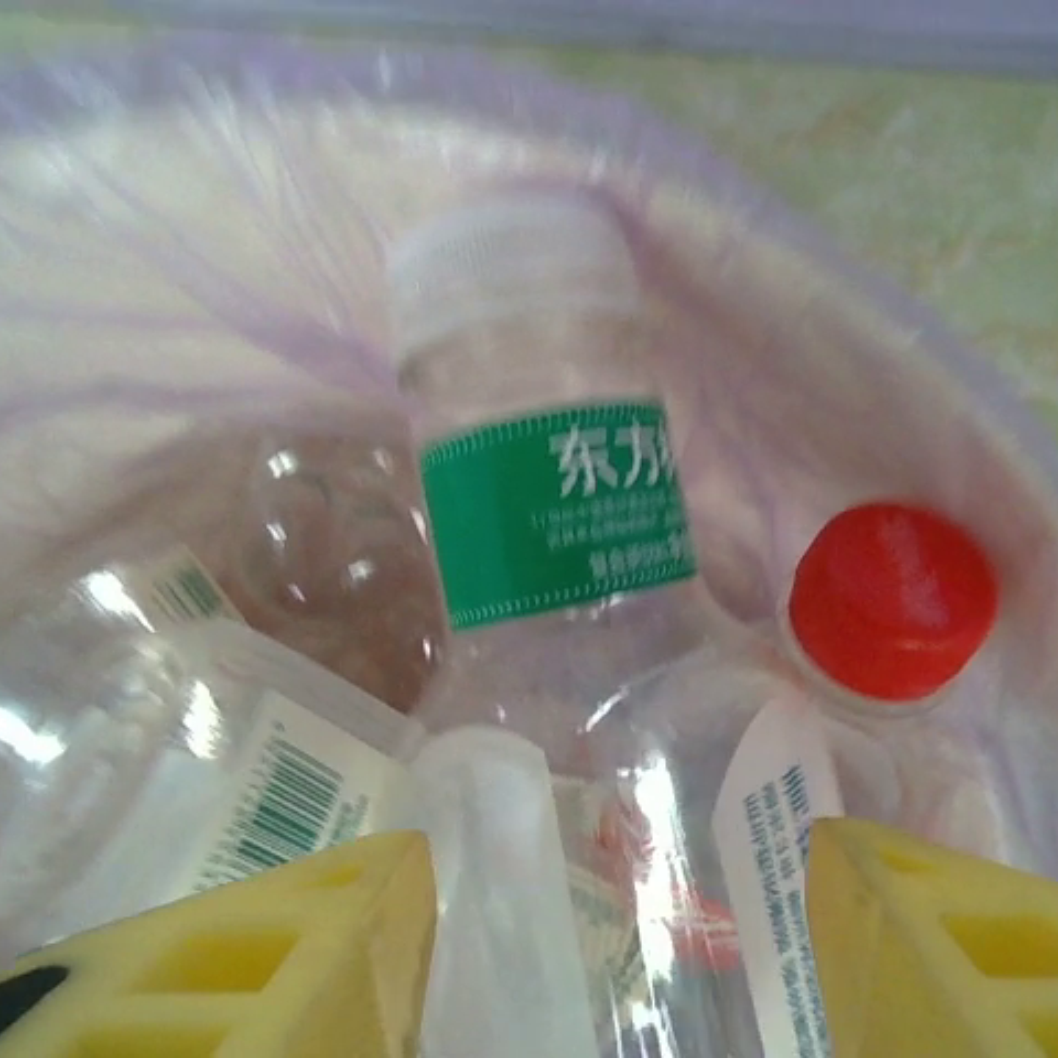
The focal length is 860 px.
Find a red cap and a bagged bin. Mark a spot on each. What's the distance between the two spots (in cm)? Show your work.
Red cap: at (893, 600), depth ~ 12.8 cm
Bagged bin: at (144, 236), depth ~ 13.8 cm
Offset in the image plane ~ 13.1 cm
Depth offset = 13.8 - 12.8 = 1.0 cm
Distance = sqrt(offset in the image plane**2 + depth offset**2) = sqrt(13.1**2 + 1.0**2) = 13.1 cm
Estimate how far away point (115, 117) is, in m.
0.124
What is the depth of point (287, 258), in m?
0.149
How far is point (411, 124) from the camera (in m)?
0.129
